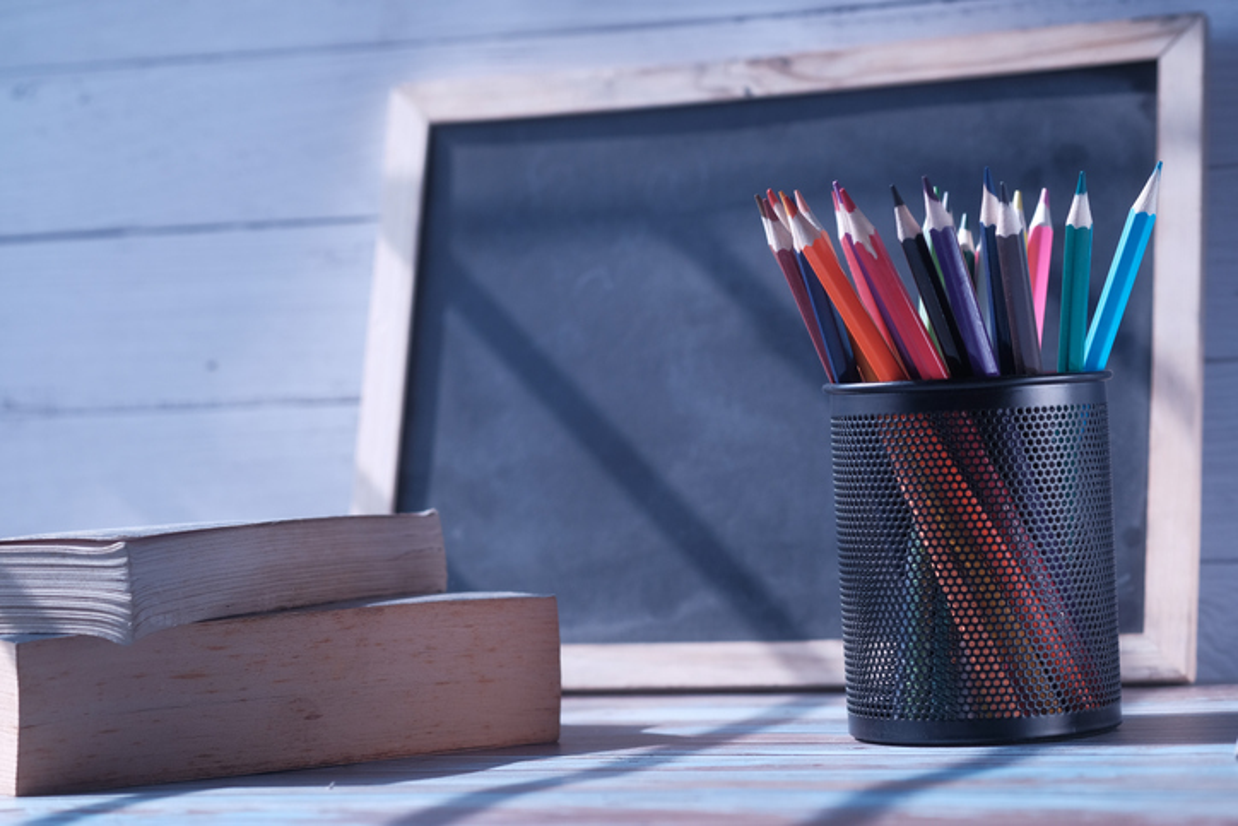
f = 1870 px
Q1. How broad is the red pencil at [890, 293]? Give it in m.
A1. approx. 0.008 m

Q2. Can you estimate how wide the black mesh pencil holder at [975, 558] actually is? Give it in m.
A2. approx. 0.076 m

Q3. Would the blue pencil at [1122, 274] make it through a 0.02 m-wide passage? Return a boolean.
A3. true

